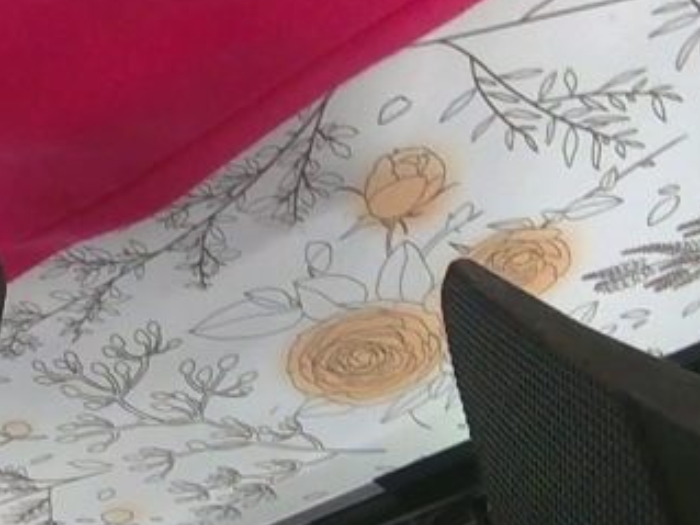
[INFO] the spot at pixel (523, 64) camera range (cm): 16
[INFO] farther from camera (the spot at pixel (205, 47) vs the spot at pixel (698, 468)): spot at pixel (205, 47)
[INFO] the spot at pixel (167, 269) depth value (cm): 18
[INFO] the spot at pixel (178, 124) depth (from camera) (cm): 15
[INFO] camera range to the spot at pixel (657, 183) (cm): 19
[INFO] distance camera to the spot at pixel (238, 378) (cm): 21
